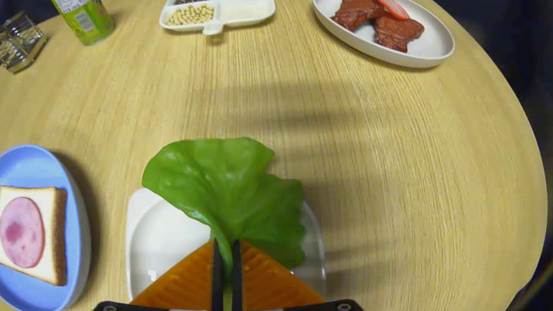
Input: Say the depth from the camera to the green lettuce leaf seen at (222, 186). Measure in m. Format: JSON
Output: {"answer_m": 0.154}
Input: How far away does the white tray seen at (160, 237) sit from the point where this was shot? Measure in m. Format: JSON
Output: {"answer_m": 0.164}
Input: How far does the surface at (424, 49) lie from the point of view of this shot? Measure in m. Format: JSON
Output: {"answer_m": 0.255}
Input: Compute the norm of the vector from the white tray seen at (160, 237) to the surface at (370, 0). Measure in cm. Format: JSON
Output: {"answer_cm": 38.3}
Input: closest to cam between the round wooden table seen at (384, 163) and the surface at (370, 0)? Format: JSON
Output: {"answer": "round wooden table seen at (384, 163)"}
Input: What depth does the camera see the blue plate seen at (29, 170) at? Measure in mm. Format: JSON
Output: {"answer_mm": 172}
